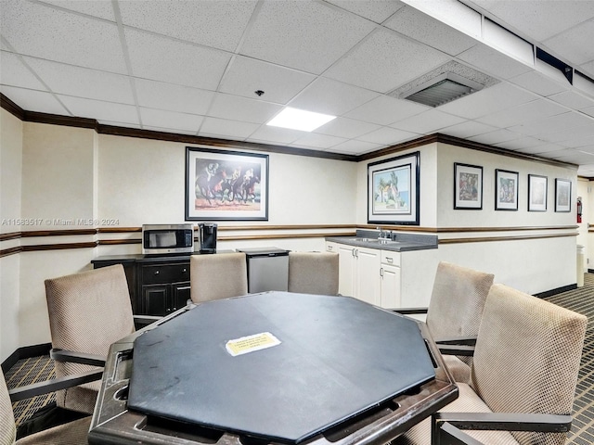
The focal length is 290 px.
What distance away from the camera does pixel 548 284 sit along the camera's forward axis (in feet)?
17.4

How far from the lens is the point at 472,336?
1.67m

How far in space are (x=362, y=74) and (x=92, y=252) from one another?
340cm

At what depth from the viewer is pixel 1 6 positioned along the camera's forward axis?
151 cm

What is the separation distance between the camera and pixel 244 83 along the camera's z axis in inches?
93.8

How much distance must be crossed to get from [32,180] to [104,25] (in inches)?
88.7

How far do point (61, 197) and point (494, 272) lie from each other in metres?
5.96

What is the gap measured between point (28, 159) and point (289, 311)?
10.6ft

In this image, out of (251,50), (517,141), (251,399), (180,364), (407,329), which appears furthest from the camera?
(517,141)

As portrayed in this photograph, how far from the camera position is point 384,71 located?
218 cm

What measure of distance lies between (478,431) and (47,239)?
3.97 meters

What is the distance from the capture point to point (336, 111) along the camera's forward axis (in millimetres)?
3010

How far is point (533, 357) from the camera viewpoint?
3.71ft

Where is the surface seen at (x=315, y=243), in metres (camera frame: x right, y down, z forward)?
(0.31, 0.36, 4.92)

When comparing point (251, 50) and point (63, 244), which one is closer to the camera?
point (251, 50)

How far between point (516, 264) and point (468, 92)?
367 cm

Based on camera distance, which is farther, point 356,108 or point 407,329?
point 356,108

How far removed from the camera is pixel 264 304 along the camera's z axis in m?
1.92

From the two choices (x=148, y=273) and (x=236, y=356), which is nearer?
(x=236, y=356)

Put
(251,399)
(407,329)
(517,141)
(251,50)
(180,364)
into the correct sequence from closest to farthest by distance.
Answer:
(251,399) < (180,364) < (407,329) < (251,50) < (517,141)

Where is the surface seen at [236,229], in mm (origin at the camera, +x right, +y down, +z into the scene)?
(-898, 103, 4262)

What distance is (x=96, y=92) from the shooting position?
254 centimetres

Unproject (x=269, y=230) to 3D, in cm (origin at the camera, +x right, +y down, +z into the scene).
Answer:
(-43, 12, 451)
